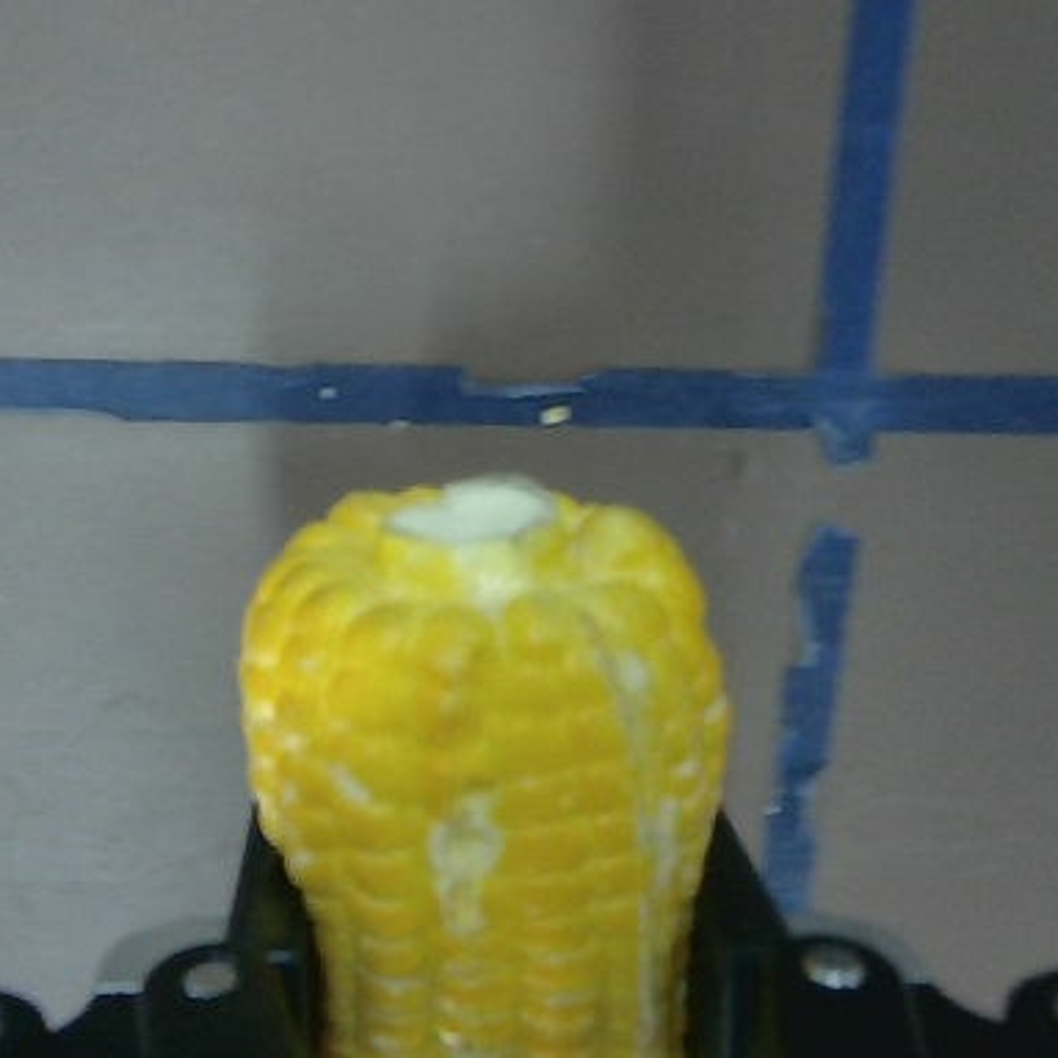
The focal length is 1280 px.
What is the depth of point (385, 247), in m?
0.218
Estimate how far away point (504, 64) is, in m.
0.213
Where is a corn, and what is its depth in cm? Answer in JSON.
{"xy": [487, 711], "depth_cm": 11.9}
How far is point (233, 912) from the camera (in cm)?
12.7
